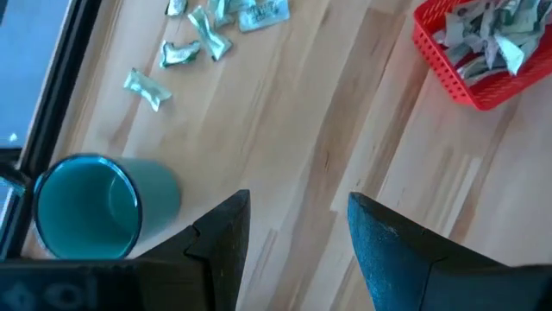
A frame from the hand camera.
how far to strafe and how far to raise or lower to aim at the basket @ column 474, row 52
Right: 19.8 centimetres / up: 6.1 centimetres.
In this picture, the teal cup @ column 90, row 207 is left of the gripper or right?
Left.
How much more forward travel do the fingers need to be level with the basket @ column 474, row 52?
21.8 centimetres.
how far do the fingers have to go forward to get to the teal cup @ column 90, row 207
18.4 centimetres.
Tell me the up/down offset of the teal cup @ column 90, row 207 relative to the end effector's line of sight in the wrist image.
Down: 10.8 centimetres.
